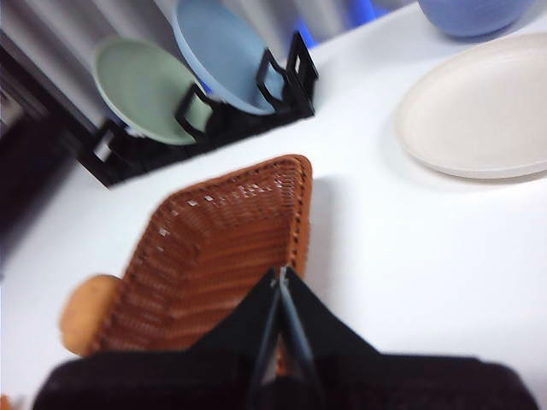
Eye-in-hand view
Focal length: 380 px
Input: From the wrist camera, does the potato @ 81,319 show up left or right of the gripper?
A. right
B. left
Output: B. left
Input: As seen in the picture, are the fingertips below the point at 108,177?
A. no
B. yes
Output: B. yes
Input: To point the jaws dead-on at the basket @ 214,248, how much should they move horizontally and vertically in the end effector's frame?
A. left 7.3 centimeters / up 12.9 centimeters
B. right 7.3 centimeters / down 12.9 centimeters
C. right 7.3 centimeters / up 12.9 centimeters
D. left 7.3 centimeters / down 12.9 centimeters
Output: D. left 7.3 centimeters / down 12.9 centimeters
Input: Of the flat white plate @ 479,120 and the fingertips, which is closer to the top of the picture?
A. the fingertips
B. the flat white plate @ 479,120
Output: B. the flat white plate @ 479,120
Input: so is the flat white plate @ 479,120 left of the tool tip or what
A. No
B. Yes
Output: A. No
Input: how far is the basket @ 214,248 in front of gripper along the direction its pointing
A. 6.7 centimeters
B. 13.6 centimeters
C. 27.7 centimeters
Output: C. 27.7 centimeters
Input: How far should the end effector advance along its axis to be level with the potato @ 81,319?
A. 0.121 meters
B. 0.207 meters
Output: B. 0.207 meters
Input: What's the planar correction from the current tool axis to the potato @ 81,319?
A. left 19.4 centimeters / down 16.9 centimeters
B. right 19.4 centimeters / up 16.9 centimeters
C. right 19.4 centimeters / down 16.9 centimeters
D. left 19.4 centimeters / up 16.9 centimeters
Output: A. left 19.4 centimeters / down 16.9 centimeters
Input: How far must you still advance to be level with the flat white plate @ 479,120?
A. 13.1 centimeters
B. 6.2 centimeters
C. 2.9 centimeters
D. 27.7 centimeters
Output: D. 27.7 centimeters
